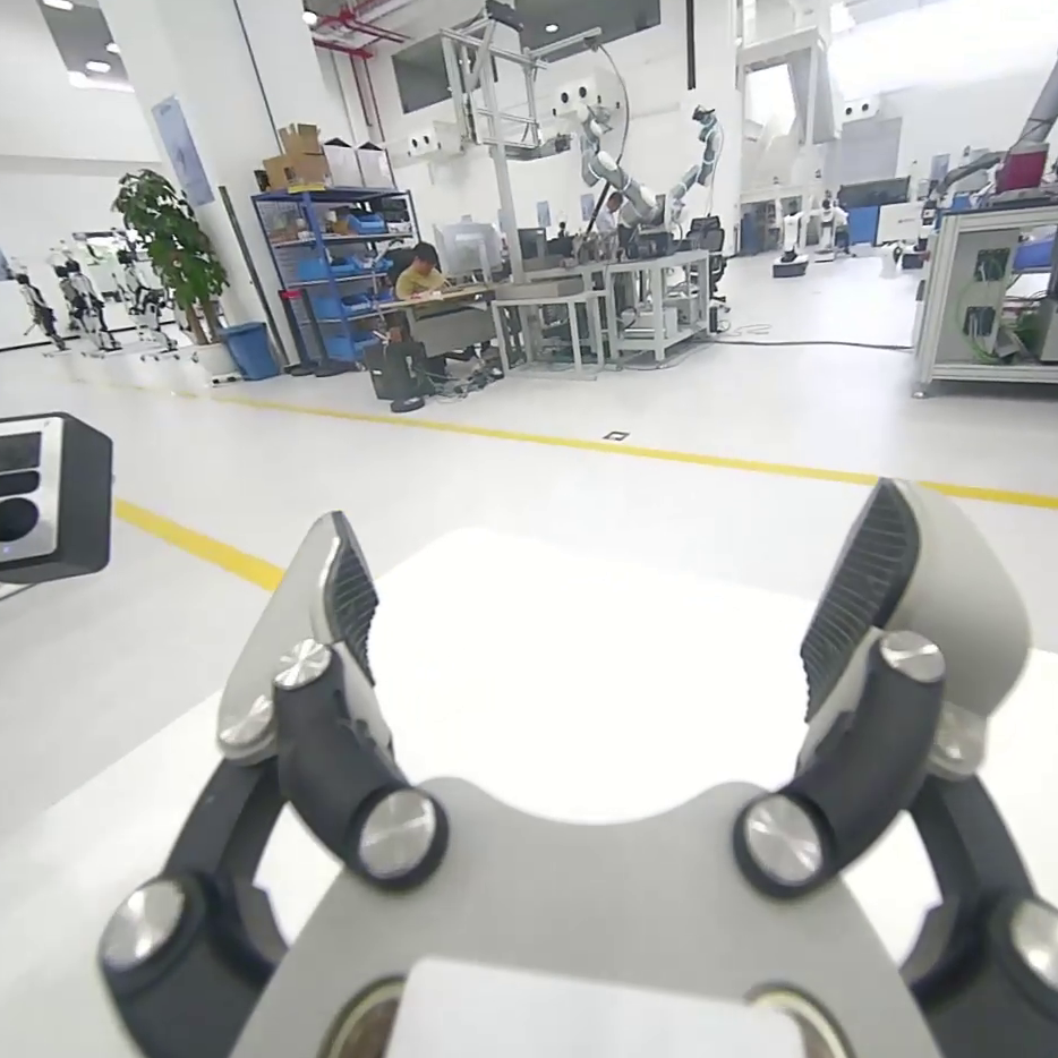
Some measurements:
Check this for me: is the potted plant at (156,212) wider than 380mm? yes
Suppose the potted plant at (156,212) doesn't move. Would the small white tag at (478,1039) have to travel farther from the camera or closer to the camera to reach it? farther
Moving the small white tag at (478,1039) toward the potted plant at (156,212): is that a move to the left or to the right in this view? left
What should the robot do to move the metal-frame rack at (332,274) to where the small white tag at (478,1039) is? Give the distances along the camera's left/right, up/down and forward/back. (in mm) right by 2453mm, down by 1960mm, back by 4675mm
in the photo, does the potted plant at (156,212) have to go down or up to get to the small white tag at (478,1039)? down
